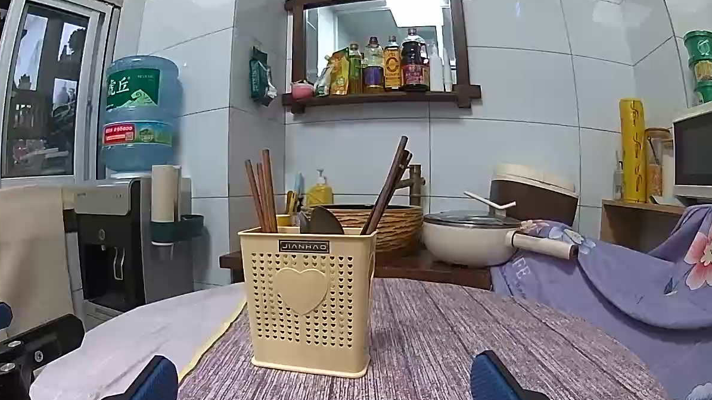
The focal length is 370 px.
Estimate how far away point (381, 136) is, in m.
1.336
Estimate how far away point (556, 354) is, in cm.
38.4
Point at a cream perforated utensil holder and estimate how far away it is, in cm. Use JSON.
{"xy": [307, 284], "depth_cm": 36.8}
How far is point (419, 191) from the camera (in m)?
1.253
